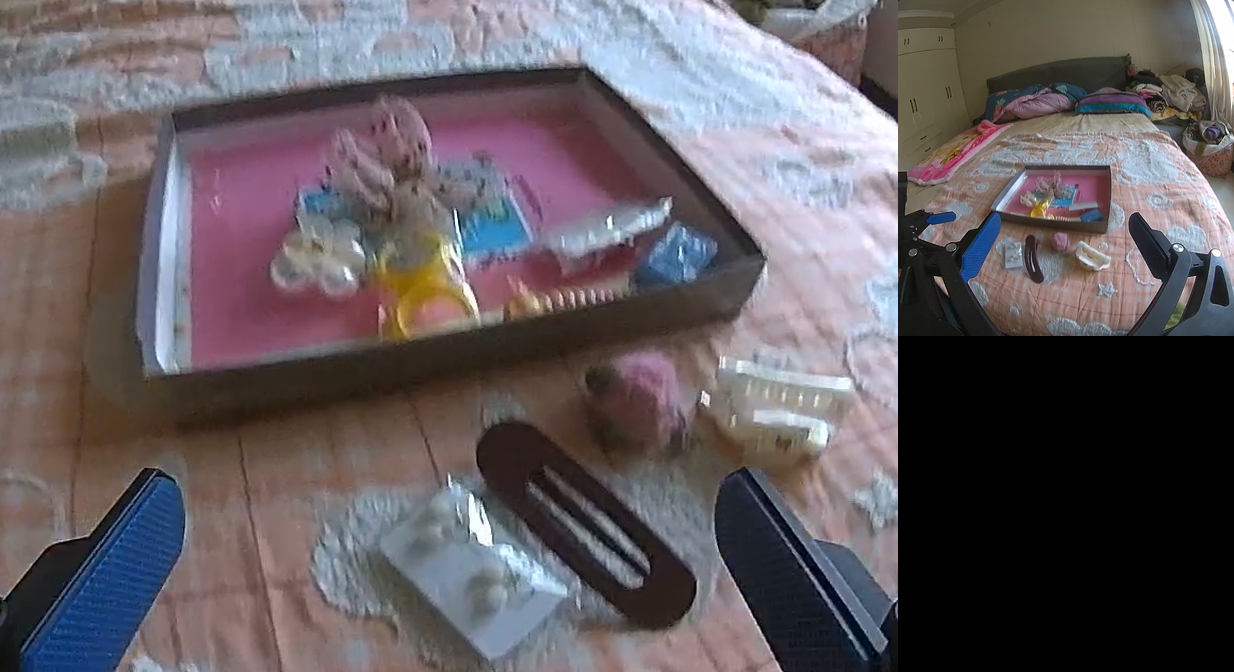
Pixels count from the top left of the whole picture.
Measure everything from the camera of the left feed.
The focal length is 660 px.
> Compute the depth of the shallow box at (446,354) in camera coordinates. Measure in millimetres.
278mm or so.
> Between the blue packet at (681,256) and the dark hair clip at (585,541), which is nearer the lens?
The dark hair clip, by the look of it.
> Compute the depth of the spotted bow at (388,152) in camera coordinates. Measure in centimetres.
The camera is 37cm from the spotted bow at (388,152).
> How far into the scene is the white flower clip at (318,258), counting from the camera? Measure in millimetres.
The white flower clip at (318,258) sits about 311mm away.
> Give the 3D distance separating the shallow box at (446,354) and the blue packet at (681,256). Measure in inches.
I'd say 5in.
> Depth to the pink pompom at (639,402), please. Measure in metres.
0.26m.
